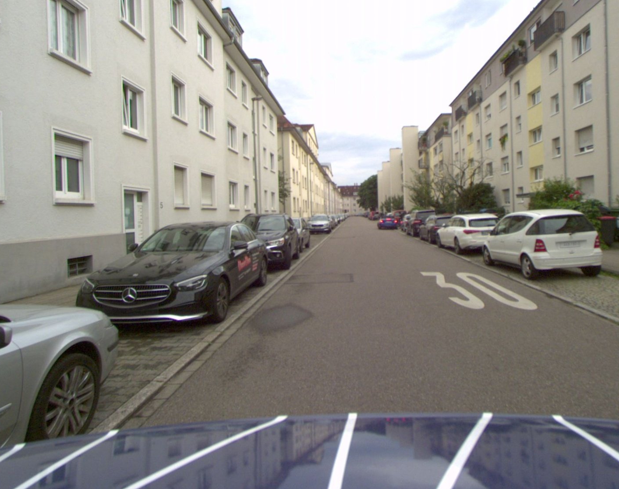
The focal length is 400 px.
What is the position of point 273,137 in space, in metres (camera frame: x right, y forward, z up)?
(-2.72, 31.65, 8.49)

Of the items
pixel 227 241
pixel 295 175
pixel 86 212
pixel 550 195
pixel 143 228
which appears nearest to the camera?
pixel 227 241

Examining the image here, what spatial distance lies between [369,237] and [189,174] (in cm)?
1373

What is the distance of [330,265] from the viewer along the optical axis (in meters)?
13.1

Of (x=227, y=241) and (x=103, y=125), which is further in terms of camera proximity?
(x=103, y=125)

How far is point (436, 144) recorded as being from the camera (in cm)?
5973

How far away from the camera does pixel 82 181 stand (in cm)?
980

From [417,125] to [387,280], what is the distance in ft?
205

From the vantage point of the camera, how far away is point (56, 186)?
9.08 m

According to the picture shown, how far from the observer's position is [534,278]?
8527 millimetres

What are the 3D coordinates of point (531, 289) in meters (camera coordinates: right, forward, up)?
(4.89, 8.34, -1.00)

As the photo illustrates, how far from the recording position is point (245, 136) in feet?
79.8

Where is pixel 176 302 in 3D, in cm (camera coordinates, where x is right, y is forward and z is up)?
(-168, 548, -73)

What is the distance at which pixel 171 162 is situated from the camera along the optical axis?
1392cm

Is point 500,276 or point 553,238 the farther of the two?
point 500,276

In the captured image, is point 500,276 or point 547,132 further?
point 547,132

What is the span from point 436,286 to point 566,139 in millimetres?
19690

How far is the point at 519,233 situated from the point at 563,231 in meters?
2.02

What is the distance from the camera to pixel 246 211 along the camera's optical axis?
78.3 ft

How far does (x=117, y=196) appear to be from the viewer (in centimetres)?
1106

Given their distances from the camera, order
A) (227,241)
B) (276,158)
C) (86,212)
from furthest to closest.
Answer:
(276,158) > (86,212) > (227,241)

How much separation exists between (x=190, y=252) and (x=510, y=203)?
31.0 m

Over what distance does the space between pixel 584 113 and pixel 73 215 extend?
24073 mm
